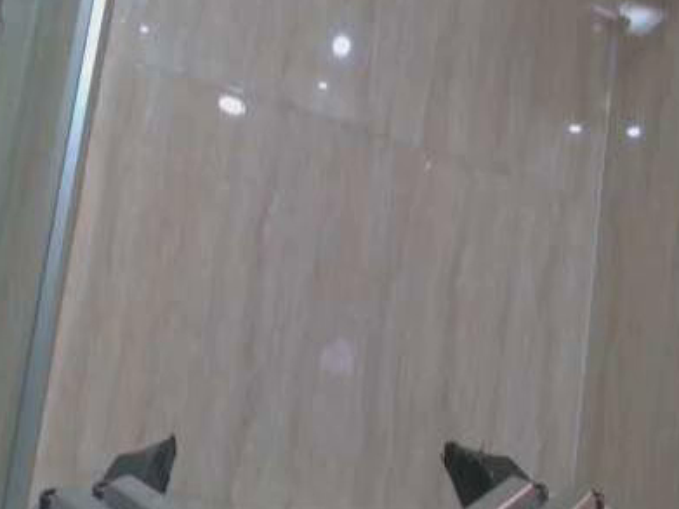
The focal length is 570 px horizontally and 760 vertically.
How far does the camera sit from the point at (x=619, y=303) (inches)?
43.2 in

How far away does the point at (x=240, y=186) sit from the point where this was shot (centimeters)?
102.2 cm

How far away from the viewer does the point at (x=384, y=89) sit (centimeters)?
110.1 cm

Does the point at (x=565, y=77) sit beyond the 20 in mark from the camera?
yes

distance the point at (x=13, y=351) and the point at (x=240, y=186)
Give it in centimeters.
43.1 cm

